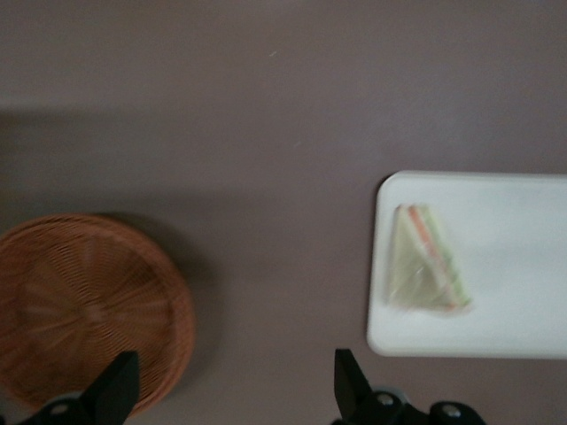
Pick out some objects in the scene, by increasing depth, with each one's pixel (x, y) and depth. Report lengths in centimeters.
brown wicker basket: [78, 291]; 47.8 cm
white tray: [508, 232]; 47.9 cm

